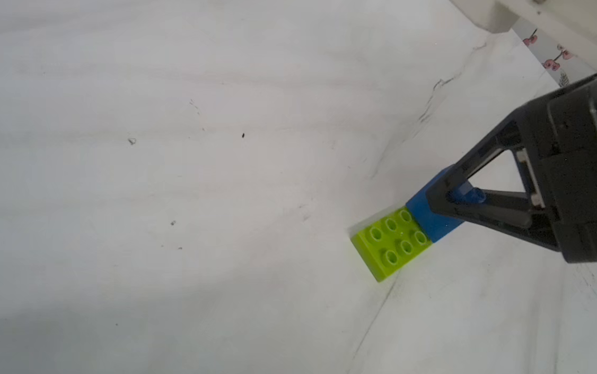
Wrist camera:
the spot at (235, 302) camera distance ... 0.176 metres
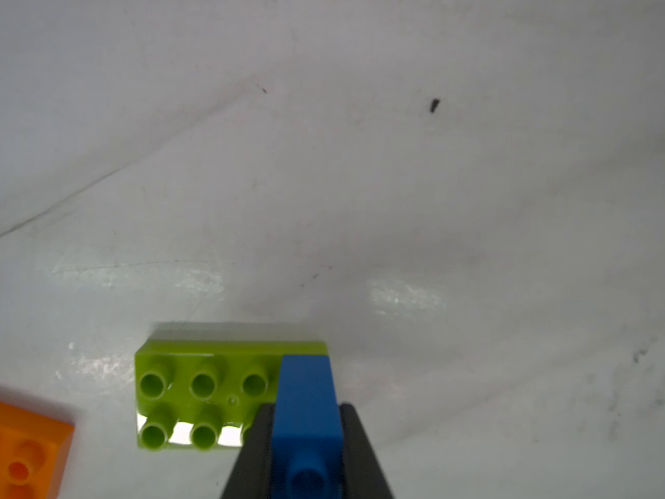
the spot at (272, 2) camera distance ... 0.100 metres
